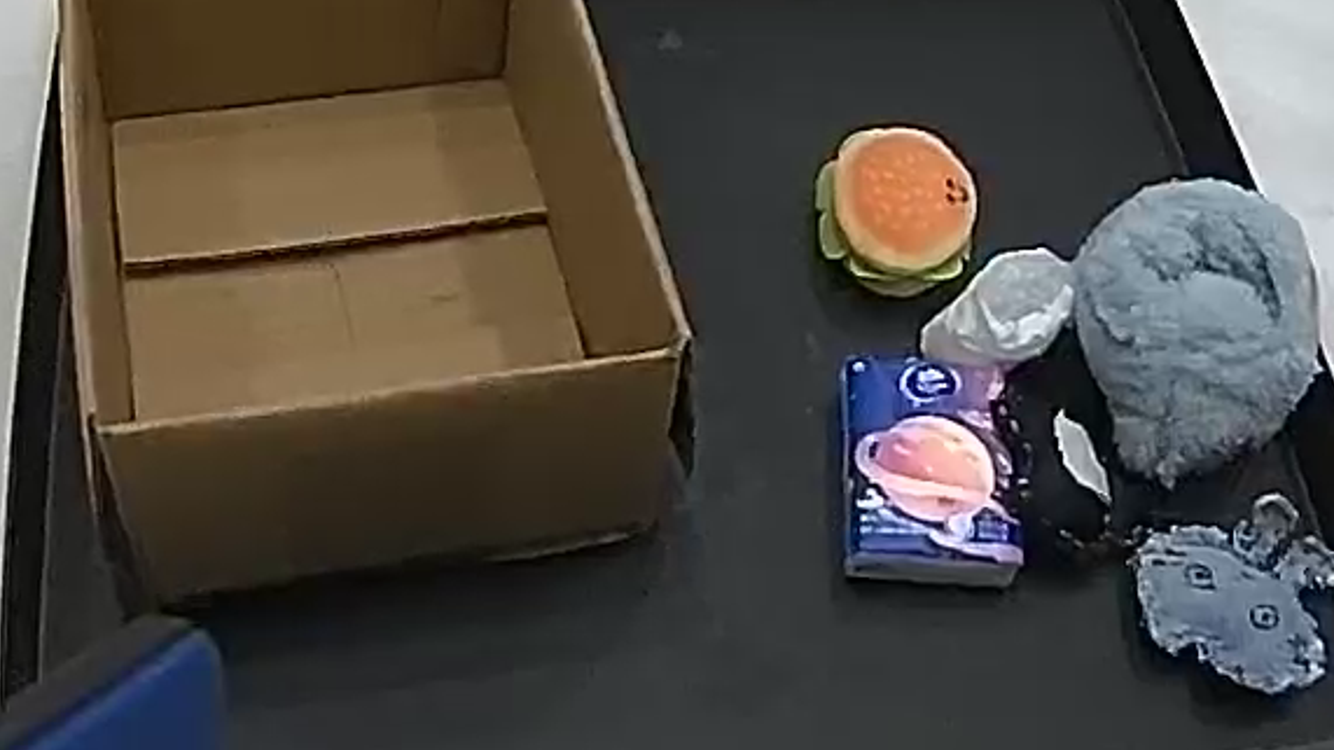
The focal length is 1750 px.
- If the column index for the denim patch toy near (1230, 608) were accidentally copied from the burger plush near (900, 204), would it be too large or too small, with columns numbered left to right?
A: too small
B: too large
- A: too small
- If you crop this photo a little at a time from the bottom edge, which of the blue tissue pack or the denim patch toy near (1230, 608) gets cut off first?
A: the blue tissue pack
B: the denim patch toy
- B: the denim patch toy
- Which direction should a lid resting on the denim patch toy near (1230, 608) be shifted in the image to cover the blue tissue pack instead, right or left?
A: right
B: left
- B: left
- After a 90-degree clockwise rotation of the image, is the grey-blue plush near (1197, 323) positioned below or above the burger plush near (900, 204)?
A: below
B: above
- A: below
